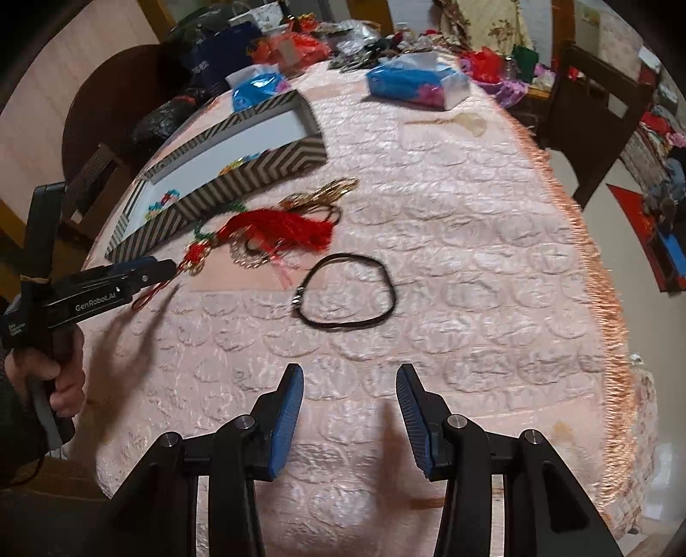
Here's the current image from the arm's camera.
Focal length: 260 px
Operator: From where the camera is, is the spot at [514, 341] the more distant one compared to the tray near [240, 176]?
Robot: no
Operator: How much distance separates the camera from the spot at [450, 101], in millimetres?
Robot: 264
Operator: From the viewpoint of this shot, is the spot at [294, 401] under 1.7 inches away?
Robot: no
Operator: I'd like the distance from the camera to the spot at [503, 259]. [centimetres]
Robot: 16.2
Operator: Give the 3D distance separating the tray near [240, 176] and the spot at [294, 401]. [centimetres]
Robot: 23.3
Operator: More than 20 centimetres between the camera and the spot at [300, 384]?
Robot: no
